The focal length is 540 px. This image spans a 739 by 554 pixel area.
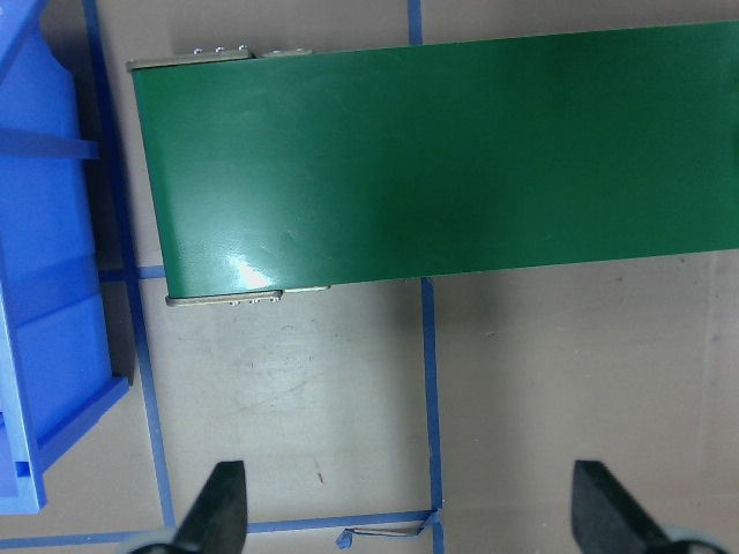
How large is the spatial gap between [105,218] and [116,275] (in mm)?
46

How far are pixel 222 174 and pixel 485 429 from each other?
0.30m

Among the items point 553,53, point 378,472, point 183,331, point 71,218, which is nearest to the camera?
point 553,53

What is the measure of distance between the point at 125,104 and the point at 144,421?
0.26 meters

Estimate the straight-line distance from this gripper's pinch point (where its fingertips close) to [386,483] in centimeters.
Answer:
33.9

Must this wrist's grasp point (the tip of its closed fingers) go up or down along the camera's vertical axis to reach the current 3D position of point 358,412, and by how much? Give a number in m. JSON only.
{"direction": "down", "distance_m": 0.058}

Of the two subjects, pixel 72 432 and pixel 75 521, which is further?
pixel 75 521

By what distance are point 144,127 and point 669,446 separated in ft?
1.63

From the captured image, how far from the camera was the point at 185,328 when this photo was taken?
0.44m

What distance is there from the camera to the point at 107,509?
0.47 metres

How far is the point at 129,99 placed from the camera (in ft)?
1.34

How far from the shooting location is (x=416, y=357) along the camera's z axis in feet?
1.49

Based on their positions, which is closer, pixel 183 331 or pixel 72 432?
pixel 72 432

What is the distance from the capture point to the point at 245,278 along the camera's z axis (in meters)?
0.36

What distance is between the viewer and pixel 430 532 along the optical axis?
48.6 centimetres

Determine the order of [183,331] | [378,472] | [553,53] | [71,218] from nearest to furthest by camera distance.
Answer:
[553,53] → [71,218] → [183,331] → [378,472]

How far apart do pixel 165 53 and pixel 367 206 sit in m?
0.20

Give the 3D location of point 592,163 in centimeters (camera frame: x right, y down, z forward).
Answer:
(14.7, -7.7, 35.6)

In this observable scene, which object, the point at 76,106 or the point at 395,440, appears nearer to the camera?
the point at 76,106

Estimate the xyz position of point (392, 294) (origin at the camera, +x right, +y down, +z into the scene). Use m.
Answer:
(0.016, 0.013, 0.442)

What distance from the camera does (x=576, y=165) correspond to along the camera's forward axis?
356 millimetres

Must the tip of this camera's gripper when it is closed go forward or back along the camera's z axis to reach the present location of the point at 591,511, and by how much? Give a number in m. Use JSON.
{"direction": "back", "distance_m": 0.028}

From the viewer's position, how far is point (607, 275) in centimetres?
44.4

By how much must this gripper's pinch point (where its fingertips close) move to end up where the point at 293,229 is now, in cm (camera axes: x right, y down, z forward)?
(-6.5, -9.1, 19.9)

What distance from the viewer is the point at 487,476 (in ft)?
1.56

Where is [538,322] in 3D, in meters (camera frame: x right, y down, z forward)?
(0.140, 0.037, 0.450)

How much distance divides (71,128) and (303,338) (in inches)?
9.25
